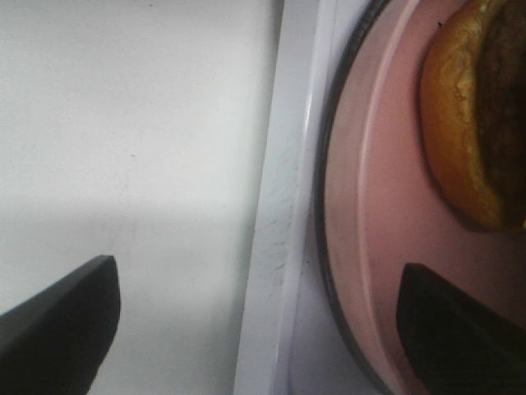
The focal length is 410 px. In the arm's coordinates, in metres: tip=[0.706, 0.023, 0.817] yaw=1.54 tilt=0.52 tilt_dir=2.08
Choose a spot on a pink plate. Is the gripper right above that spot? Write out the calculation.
Pink plate: pixel (379, 206)
Spot straight below the gripper: (189, 237)
Error right in the picture ~ 0.065 m
Error up in the picture ~ 0.017 m
Picture right, in the arm's axes = (cos(yaw), sin(yaw)) = (cos(1.54), sin(1.54)) = (0.031, 1.000)
Picture up, in the arm's axes = (-sin(yaw), cos(yaw)) = (-1.000, 0.031)
Move = error right * picture right + error up * picture up = 0.065 * (0.031, 1.000) + 0.017 * (-1.000, 0.031) = (-0.015, 0.066) m
New position = tip + move = (0.706, 0.023) + (-0.015, 0.066) = (0.691, 0.089) m
Length of the move = sqrt((-0.015)**2 + 0.066**2) = 0.068 m
Lined up (within 0.02 m)? 0.068 >= 0.02, so no
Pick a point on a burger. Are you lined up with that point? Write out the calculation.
Burger: pixel (472, 123)
Spot straight below the gripper: (189, 237)
Error right in the picture ~ 0.082 m
Error up in the picture ~ 0.051 m
Picture right, in the arm's axes = (cos(yaw), sin(yaw)) = (cos(1.54), sin(1.54)) = (0.031, 1.000)
Picture up, in the arm's axes = (-sin(yaw), cos(yaw)) = (-1.000, 0.031)
Move = error right * picture right + error up * picture up = 0.082 * (0.031, 1.000) + 0.051 * (-1.000, 0.031) = (-0.048, 0.084) m
New position = tip + move = (0.706, 0.023) + (-0.048, 0.084) = (0.658, 0.107) m
Length of the move = sqrt((-0.048)**2 + 0.084**2) = 0.097 m
Lined up (within 0.02 m)? 0.097 >= 0.02, so no
